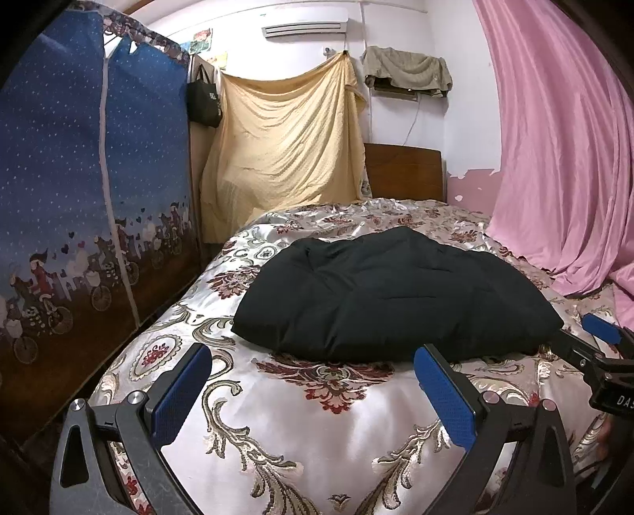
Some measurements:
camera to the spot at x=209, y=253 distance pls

Approximately 157.5 cm.

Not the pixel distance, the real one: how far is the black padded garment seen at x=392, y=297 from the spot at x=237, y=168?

Approximately 145.1 cm.

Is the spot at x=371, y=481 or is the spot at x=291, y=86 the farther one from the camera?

The spot at x=291, y=86 sits farther back.

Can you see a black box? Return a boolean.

false

